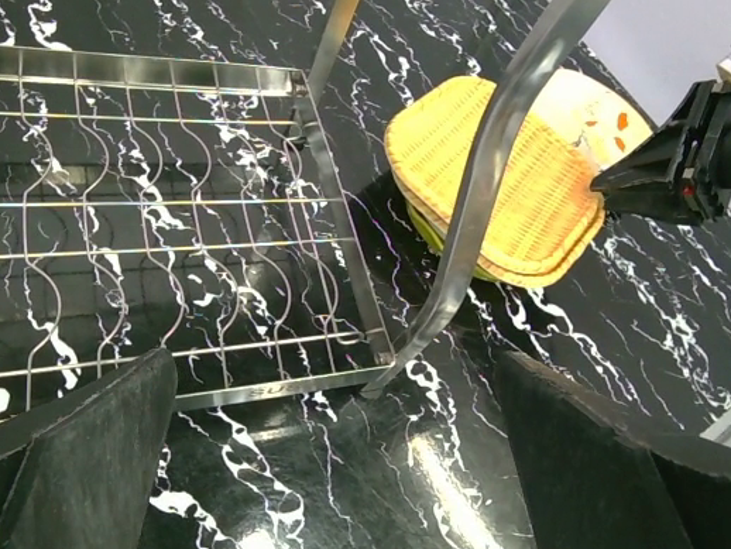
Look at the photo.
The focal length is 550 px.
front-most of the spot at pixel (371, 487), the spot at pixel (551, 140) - the spot at pixel (371, 487)
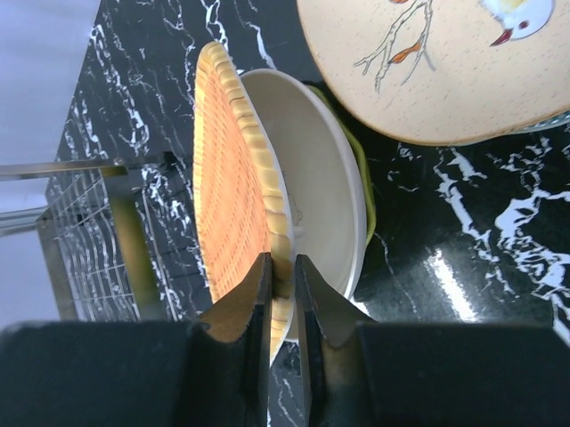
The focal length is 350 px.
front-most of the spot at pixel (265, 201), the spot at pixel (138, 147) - the spot at pixel (265, 201)
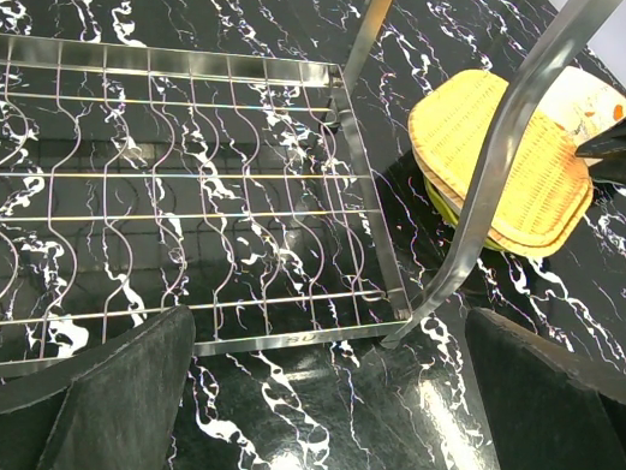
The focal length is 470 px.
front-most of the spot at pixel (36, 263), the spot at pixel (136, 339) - the spot at pixel (136, 339)
